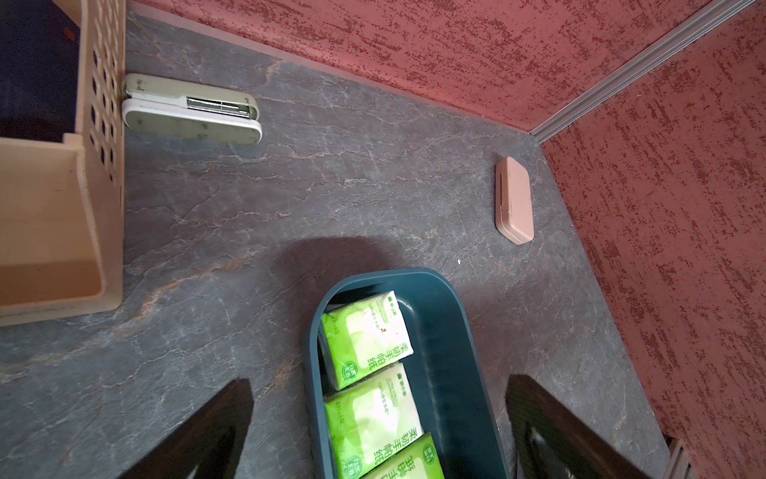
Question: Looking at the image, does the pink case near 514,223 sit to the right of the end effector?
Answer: yes

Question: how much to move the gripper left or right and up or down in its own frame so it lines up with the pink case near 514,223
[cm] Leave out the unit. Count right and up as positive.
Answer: (23.2, -10.1)

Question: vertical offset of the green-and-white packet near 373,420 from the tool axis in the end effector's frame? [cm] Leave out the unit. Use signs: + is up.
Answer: -11.5

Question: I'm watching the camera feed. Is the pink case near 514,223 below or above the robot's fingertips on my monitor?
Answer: above

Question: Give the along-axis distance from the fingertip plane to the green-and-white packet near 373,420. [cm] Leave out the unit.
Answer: 5.9

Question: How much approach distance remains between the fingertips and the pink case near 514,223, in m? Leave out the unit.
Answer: 0.360

